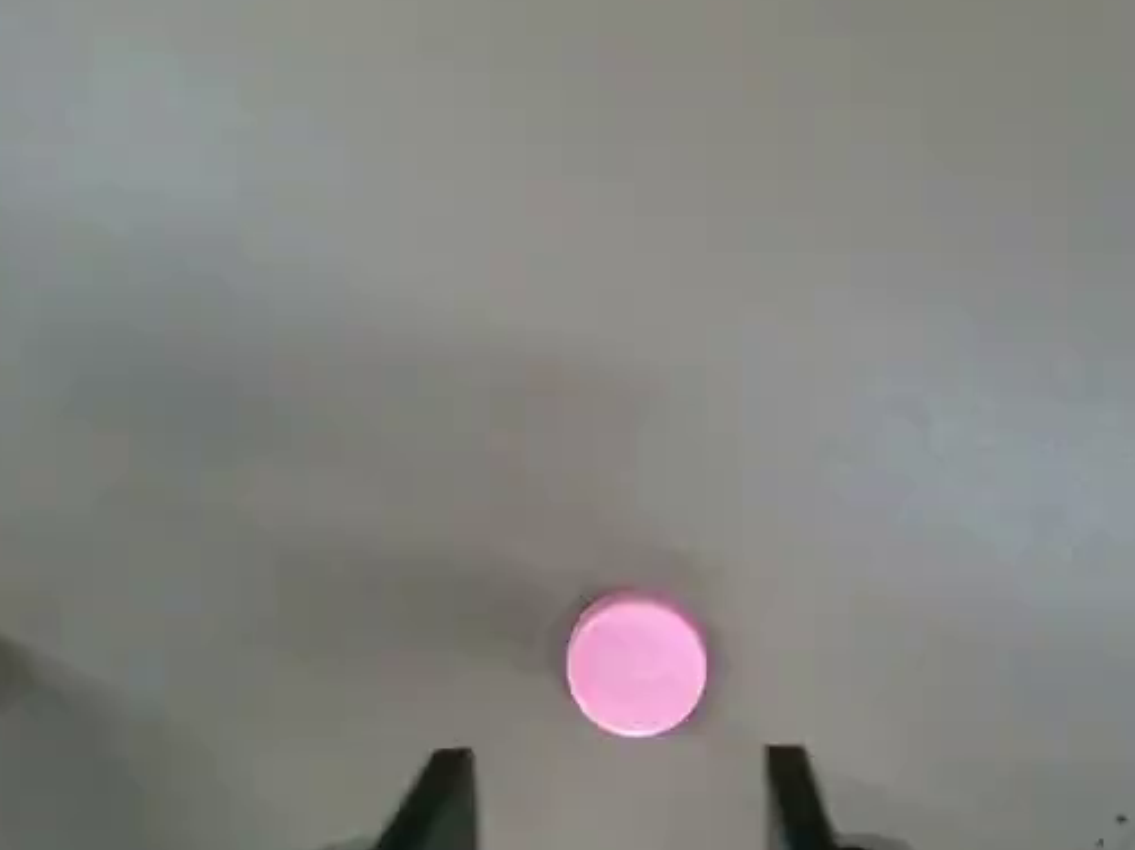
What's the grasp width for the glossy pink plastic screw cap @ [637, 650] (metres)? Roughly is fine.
Just about 0.04 metres.
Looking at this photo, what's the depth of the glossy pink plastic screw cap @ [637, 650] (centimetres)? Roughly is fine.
Its depth is about 24 centimetres.
